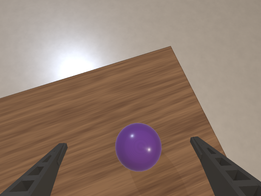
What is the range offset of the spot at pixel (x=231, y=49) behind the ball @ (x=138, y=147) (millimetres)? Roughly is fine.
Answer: Along the optical axis, the spot at pixel (x=231, y=49) is offset behind the ball @ (x=138, y=147) by 1198mm.
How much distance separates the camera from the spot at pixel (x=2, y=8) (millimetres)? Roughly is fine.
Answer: In this image, the depth of the spot at pixel (x=2, y=8) is roughly 1300mm.
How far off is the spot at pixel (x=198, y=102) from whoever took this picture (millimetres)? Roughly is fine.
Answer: Seen from the camera, the spot at pixel (x=198, y=102) lies at a depth of 173mm.
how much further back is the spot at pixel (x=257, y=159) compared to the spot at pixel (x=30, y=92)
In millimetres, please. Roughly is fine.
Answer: The offset in depth of the spot at pixel (x=257, y=159) relative to the spot at pixel (x=30, y=92) is 917mm.
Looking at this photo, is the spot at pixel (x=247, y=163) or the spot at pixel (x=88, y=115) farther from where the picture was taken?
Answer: Of the spot at pixel (x=247, y=163) and the spot at pixel (x=88, y=115), the camera is farther from the spot at pixel (x=247, y=163).
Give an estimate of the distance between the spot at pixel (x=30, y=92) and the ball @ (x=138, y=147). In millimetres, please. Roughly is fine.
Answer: The distance of the spot at pixel (x=30, y=92) from the ball @ (x=138, y=147) is about 127mm.
